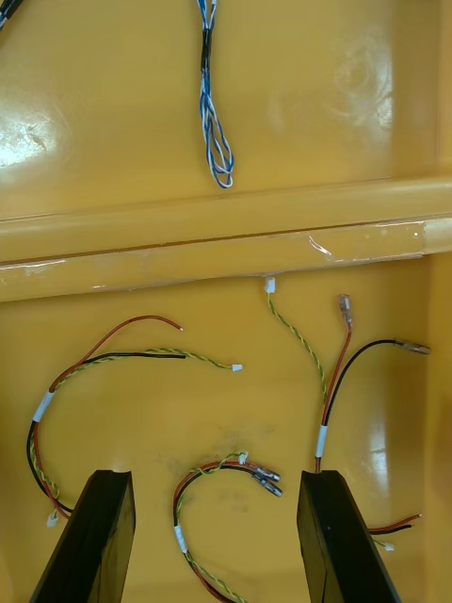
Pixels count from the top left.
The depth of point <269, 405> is 9.4 in.
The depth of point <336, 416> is 9.5 in.
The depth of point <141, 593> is 10.6 in.
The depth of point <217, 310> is 8.8 in.
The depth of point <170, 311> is 8.8 in.
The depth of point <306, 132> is 8.0 in.
